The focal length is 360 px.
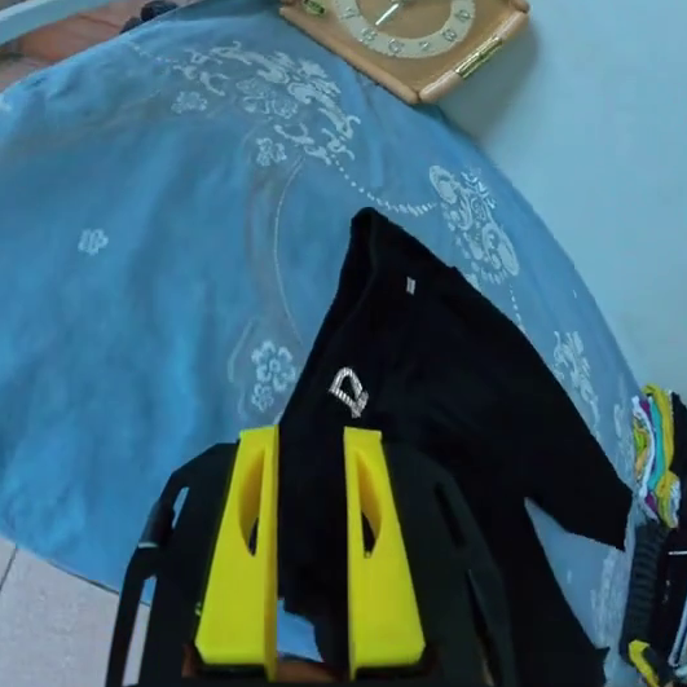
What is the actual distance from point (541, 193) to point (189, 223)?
78.7cm

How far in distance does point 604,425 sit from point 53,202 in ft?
3.024

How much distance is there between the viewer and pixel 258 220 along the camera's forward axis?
0.304 m

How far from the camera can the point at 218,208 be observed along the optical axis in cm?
28.6

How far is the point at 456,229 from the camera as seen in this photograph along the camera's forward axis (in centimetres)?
50.5

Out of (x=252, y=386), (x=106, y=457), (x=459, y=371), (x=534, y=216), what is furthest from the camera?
(x=534, y=216)

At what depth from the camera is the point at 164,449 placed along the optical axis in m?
0.189

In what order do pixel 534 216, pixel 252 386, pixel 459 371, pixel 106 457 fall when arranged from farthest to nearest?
pixel 534 216
pixel 459 371
pixel 252 386
pixel 106 457

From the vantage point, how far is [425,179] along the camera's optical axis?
0.511 m

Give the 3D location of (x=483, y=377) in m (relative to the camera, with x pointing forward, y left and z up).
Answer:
(0.396, -0.157, -0.032)

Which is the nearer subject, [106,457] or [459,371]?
[106,457]

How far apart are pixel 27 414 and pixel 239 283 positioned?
6.67 inches

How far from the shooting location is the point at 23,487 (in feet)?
0.450

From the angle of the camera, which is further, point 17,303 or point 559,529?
point 559,529

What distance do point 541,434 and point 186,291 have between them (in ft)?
1.472

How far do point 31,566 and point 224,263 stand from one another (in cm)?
61.8

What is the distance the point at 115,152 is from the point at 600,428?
2.858 ft

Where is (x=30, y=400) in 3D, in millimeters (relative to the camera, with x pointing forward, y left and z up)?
(155, 174, -20)

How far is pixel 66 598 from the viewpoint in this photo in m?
0.397

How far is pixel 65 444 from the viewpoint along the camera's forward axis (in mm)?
158

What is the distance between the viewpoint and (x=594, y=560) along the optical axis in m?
0.481

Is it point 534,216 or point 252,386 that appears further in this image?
point 534,216

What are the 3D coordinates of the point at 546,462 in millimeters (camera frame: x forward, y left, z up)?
(433, -278, -143)
